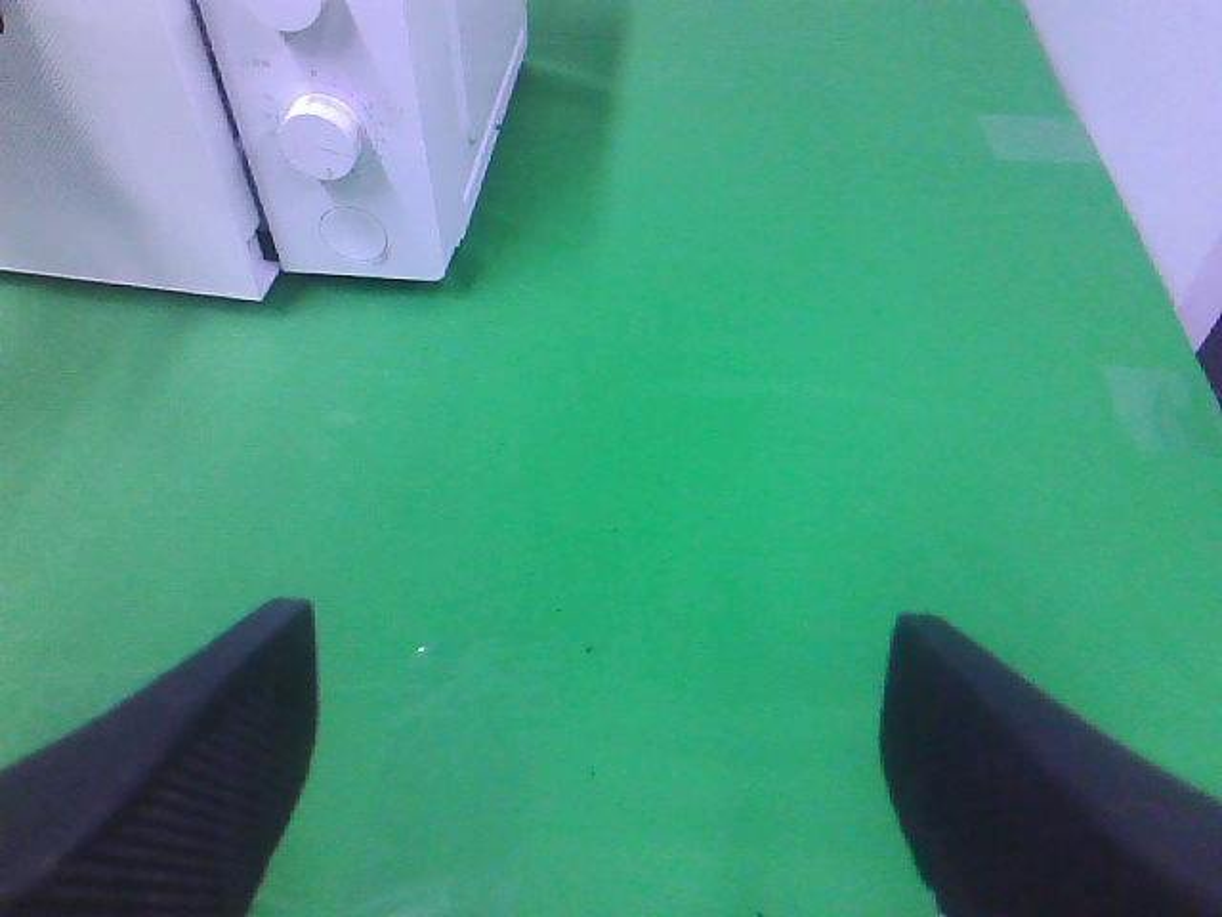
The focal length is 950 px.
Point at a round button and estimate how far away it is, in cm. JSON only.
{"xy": [319, 128], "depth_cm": 44.2}
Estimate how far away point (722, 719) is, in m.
0.377
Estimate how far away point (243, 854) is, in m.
0.106
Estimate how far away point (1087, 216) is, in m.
0.590
